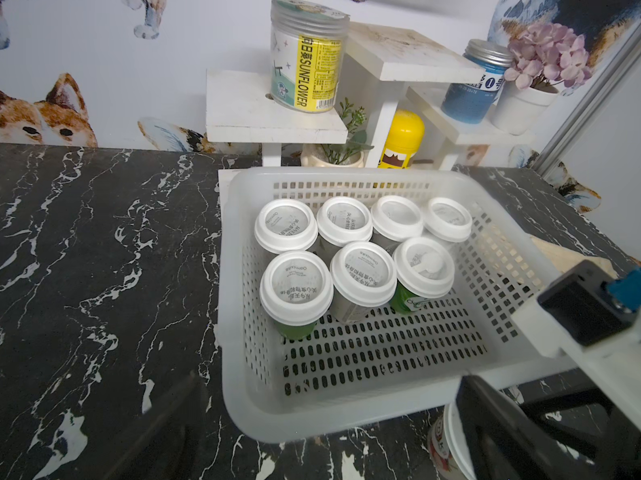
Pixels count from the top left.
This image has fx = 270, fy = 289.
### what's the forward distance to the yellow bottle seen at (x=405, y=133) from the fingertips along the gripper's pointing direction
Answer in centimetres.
37.7 cm

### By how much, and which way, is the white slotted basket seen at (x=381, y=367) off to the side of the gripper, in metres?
Right by 0.052 m

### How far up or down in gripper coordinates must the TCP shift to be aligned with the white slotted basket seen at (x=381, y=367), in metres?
Down by 0.168 m

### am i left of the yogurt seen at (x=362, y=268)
Yep

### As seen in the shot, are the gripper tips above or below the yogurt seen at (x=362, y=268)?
Below

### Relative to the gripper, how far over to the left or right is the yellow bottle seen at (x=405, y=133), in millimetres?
Right by 111 mm

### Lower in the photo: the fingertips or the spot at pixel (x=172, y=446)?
The spot at pixel (x=172, y=446)

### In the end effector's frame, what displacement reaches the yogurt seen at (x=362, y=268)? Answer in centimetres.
Right by 3.0 cm, down by 7.1 cm, forward by 18.2 cm

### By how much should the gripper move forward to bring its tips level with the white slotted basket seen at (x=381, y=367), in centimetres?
14.3 cm

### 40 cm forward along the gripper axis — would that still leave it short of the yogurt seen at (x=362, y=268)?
Nope

